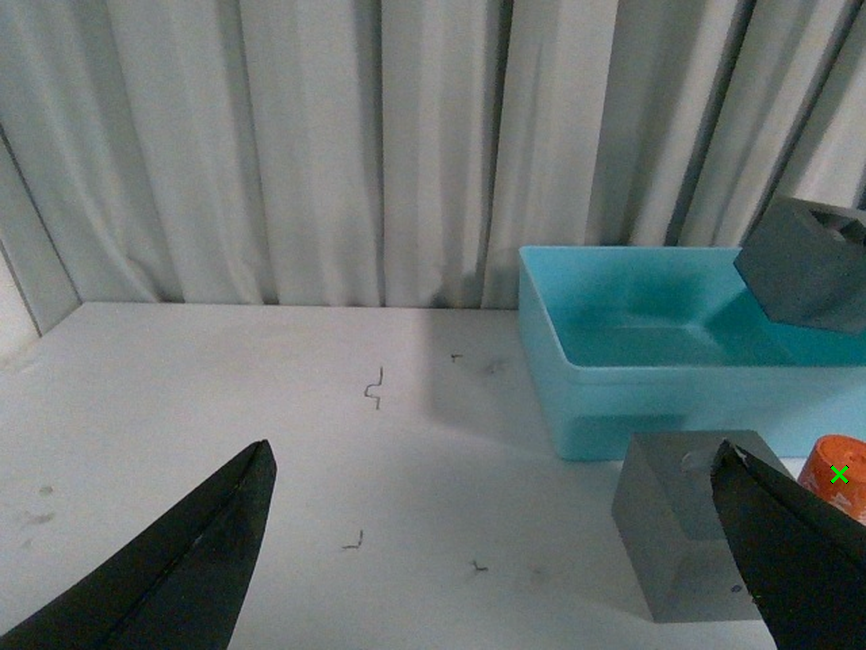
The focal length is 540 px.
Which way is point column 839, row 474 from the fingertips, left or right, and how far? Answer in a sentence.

Centering the tool tip on point column 839, row 474 calls for a sideways translation of 9.8 in right.

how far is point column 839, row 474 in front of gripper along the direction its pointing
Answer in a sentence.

The remaining forward travel before the fingers are even with point column 839, row 474 is 6.7 in.

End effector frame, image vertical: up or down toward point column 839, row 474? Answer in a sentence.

As shown by the wrist cam, the gripper reaches point column 839, row 474 in aim by moving down.

